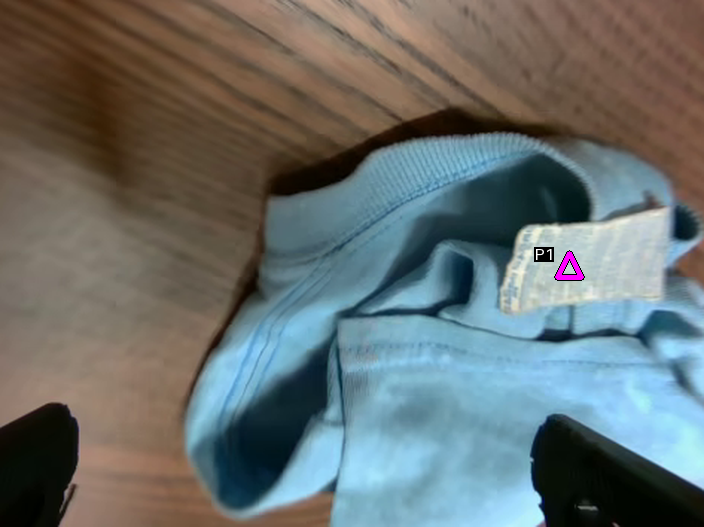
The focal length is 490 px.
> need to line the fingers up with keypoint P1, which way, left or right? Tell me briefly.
With respect to the fingers, keypoint P1 is located on the right.
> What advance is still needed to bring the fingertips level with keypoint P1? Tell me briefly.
The axial distance from the jaws to keypoint P1 is 3.8 cm.
